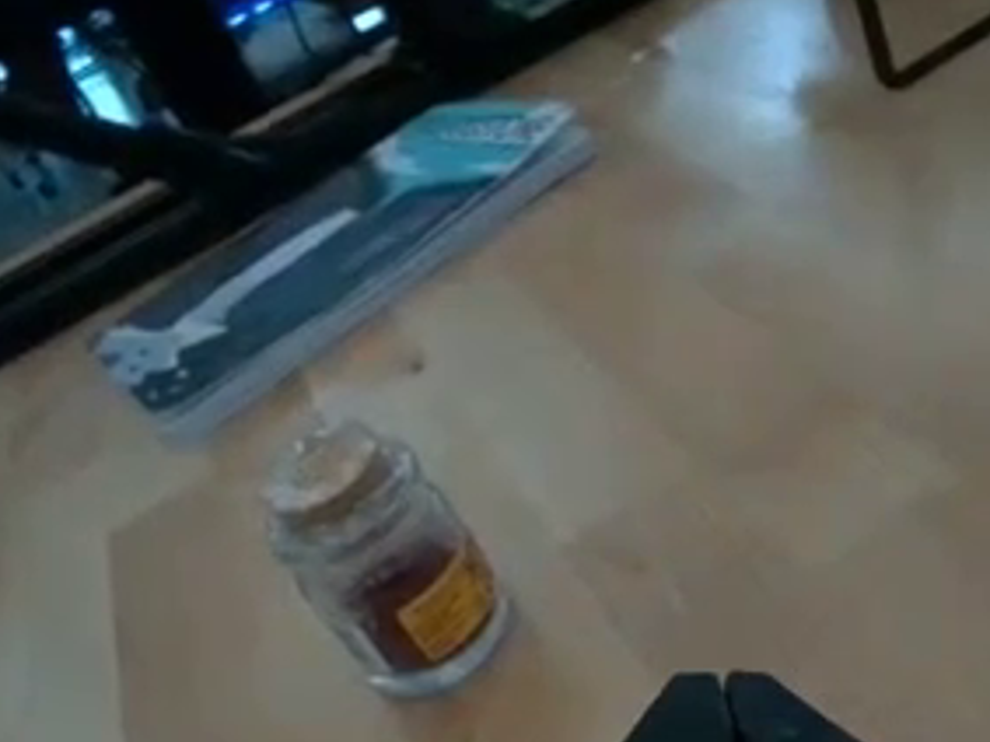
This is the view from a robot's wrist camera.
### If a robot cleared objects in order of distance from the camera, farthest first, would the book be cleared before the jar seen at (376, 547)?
Yes.

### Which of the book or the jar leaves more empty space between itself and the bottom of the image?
The book.

